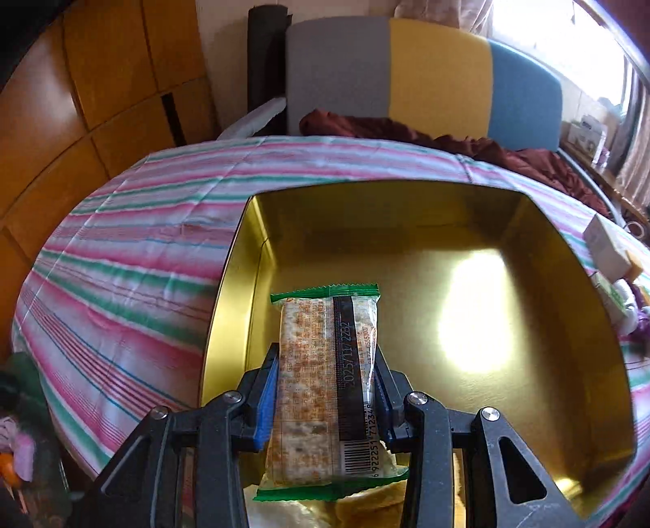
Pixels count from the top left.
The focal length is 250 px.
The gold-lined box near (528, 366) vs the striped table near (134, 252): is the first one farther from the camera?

No.

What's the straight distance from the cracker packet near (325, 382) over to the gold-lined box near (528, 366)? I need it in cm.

16.4 cm.

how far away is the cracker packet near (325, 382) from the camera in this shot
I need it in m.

0.095 m.

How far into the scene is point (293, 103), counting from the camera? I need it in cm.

73.5 cm.

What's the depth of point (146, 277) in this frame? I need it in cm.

21.3 cm.

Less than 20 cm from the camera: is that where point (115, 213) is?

No.

